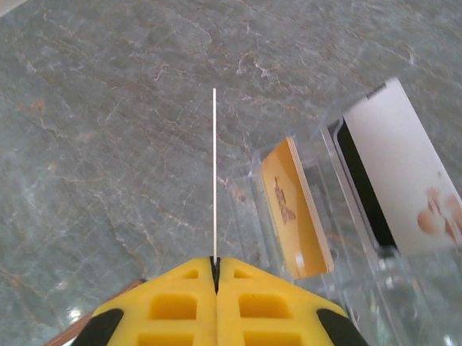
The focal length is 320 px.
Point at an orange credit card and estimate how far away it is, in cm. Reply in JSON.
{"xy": [298, 229], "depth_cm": 19.7}
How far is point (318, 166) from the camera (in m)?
0.269
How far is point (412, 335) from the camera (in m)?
0.215
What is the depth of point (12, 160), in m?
0.322
